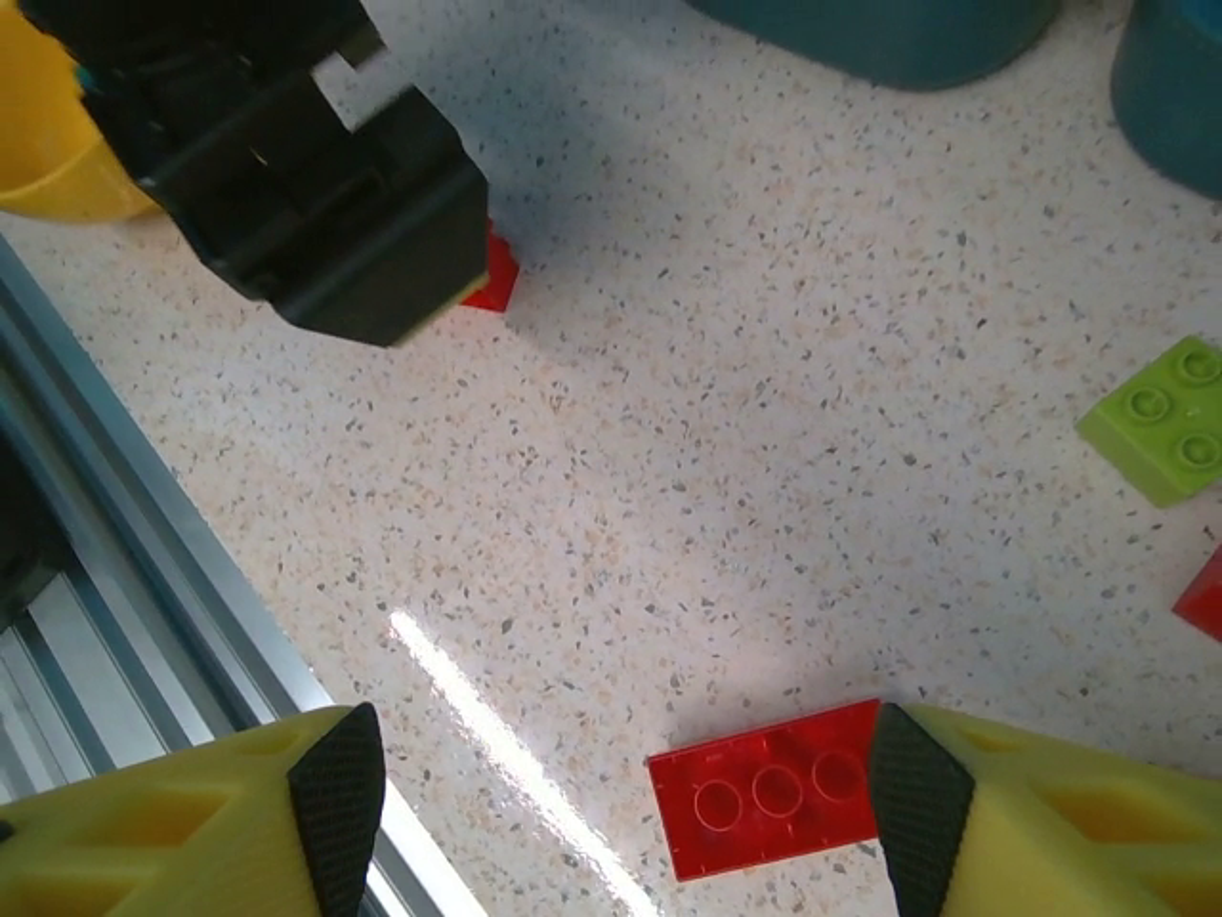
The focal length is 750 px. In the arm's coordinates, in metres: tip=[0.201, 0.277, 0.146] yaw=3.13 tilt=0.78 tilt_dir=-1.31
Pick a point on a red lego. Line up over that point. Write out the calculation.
Red lego: at (770, 793)
Where the gripper would land: (742, 709)
Gap right in the image: about 0.008 m
Gap up in the image: about -0.021 m
Image right, in the arm's axes = (cos(yaw), sin(yaw)) = (cos(3.13), sin(3.13)) = (-1.000, 0.012)
Image up, in the arm's axes = (-sin(yaw), cos(yaw)) = (-0.012, -1.000)
Move = gap right * image right + gap up * image up = 0.008 * (-1.000, 0.012) + (-0.021) * (-0.012, -1.000) = (-0.008, 0.021) m
Target = tip + move = (0.201, 0.277) + (-0.008, 0.021) = (0.193, 0.298) m
Distance to move = sqrt((-0.008)^2 + 0.021^2) = 0.022 m
Already lined up (within 0.02 m)? 0.022 >= 0.02, so no
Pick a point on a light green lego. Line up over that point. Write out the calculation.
Light green lego: at (1156, 428)
Where the gripper would land: (742, 709)
Gap right in the image: about 0.112 m
Gap up in the image: about 0.069 m
Image right, in the arm's axes = (cos(yaw), sin(yaw)) = (cos(3.13), sin(3.13)) = (-1.000, 0.012)
Image up, in the arm's axes = (-sin(yaw), cos(yaw)) = (-0.012, -1.000)
Move = gap right * image right + gap up * image up = 0.112 * (-1.000, 0.012) + 0.069 * (-0.012, -1.000) = (-0.113, -0.068) m
Target = tip + move = (0.201, 0.277) + (-0.113, -0.068) = (0.088, 0.209) m
Distance to move = sqrt((-0.113)^2 + (-0.068)^2) = 0.132 m
Already lined up (within 0.02 m)? 0.132 >= 0.02, so no
